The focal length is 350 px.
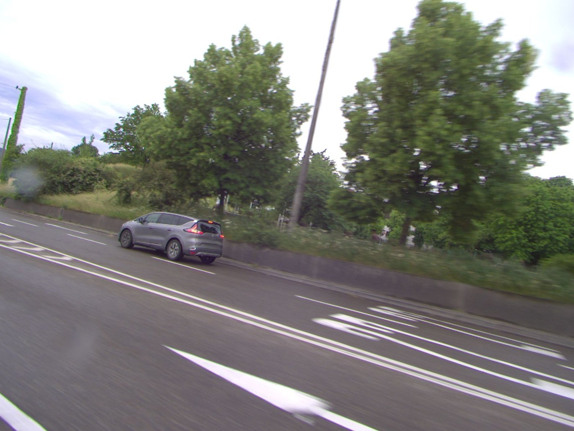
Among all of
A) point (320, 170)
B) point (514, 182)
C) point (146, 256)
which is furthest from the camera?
point (320, 170)

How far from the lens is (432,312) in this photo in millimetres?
10294

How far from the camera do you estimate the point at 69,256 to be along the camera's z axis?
917cm

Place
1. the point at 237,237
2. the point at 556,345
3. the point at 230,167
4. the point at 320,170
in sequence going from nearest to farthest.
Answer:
the point at 556,345, the point at 237,237, the point at 230,167, the point at 320,170

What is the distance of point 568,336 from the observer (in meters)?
9.17

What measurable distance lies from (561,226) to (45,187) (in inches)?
2688

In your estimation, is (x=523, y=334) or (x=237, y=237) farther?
(x=237, y=237)

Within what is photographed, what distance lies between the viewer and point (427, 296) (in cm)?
1114

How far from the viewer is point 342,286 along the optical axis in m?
12.3

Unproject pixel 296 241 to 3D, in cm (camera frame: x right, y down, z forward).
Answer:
(39, 103, 1440)

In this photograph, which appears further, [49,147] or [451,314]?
[49,147]

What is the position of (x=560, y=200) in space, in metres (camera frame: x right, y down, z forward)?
(47.22, -2.39, 61.63)

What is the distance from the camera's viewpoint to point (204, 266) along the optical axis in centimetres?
1245

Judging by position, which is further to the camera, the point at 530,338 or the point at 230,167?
the point at 230,167

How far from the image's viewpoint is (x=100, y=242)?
48.0 feet

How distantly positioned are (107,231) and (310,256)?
1312cm

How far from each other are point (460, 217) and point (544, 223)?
56.9 m

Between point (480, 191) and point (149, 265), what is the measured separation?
10.1 metres

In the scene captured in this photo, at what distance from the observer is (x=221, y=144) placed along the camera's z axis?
19743mm

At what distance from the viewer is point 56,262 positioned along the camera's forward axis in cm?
809

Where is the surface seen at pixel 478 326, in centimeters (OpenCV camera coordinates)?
(514, 286, 948)

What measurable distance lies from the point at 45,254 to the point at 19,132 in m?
35.5

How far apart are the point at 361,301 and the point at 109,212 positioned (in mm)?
17939
